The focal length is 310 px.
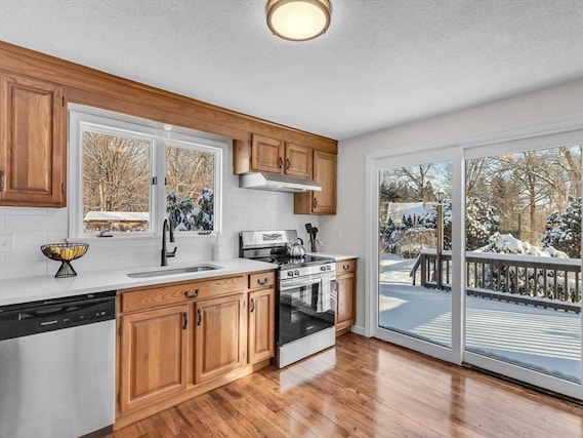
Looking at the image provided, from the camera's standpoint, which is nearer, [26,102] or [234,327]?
[26,102]

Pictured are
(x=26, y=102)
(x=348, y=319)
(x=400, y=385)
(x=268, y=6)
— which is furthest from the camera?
(x=348, y=319)

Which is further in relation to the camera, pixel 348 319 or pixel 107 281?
pixel 348 319

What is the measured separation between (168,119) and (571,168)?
319cm

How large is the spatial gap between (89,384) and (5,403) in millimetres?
371

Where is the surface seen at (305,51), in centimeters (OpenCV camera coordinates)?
(9, -102, 191)

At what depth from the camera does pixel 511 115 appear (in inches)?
102

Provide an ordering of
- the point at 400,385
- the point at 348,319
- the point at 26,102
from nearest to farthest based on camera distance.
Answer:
the point at 26,102 < the point at 400,385 < the point at 348,319

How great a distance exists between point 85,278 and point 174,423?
1.15 meters

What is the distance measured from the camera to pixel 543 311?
99.9 inches

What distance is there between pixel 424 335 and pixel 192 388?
2299 mm

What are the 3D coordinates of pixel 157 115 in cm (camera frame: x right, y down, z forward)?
(-107, -82, 252)

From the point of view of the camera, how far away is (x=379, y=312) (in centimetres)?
363

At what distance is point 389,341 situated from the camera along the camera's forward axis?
3475 millimetres

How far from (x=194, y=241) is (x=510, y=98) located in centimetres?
308

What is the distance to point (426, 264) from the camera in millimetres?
3248

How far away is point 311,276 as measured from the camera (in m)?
3.15

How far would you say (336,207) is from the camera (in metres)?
4.05

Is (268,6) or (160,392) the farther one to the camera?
(160,392)

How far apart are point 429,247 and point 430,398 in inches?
55.7

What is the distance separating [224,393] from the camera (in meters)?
2.48

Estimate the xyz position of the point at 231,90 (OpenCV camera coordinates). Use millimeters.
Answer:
(-478, -1017, 2502)

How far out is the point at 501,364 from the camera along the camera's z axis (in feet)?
8.83
